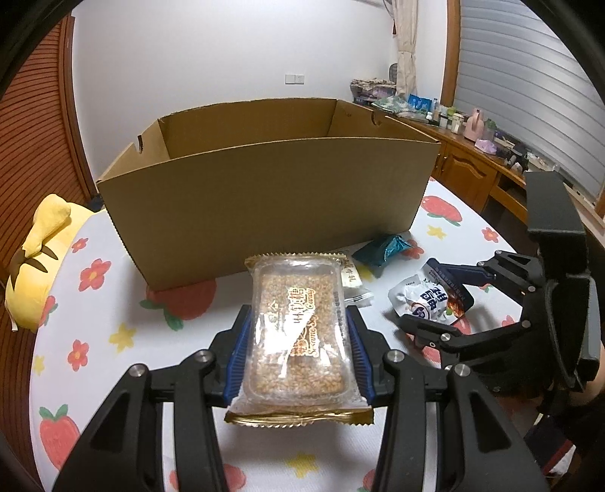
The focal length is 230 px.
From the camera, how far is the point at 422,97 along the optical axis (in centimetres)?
149.4

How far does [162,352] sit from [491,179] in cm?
142.0

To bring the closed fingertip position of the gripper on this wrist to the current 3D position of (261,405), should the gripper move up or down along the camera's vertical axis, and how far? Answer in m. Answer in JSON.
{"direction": "down", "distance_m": 0.023}

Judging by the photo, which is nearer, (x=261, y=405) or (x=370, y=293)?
(x=261, y=405)

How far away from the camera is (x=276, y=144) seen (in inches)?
5.48

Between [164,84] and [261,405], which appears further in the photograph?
[164,84]

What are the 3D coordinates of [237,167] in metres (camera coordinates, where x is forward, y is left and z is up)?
(0.142, 0.042, 0.055)

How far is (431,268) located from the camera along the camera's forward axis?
203 millimetres

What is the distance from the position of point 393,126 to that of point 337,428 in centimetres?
31.5

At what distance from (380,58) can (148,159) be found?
2459mm

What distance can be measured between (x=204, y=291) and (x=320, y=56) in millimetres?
2177

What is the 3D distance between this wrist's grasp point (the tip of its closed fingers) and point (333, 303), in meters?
0.025

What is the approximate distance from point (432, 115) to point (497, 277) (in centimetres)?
179.9

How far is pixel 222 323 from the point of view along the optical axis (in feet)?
0.581

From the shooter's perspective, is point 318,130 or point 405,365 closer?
point 405,365

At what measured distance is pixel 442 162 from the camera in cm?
118.4

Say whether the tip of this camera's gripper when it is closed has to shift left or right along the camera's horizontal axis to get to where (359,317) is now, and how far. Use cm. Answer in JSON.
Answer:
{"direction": "right", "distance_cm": 2.8}

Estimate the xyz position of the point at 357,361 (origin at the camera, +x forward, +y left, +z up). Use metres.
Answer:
(0.086, -0.023, -0.045)

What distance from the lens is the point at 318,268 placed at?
5.22 inches

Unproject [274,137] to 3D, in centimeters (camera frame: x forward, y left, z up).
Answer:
(35.4, 4.3, 19.0)

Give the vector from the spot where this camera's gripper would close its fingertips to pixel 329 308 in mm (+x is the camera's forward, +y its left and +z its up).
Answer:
(-18, -15, 7)

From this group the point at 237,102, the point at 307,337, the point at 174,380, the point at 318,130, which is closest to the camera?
the point at 174,380

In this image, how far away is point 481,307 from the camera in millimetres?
189

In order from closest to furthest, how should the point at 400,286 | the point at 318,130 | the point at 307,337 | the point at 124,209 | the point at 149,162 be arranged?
the point at 307,337 < the point at 124,209 < the point at 400,286 < the point at 149,162 < the point at 318,130

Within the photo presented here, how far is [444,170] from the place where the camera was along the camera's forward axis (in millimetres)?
1189

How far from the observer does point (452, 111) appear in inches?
49.00

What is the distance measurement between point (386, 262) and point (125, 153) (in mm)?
281
